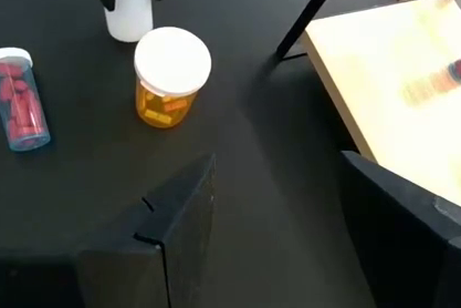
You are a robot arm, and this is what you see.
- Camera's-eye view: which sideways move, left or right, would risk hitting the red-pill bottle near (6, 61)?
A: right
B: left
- B
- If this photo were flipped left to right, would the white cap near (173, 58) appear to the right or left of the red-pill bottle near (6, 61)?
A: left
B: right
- A
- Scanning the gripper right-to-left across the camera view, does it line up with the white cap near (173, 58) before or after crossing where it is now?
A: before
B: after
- B
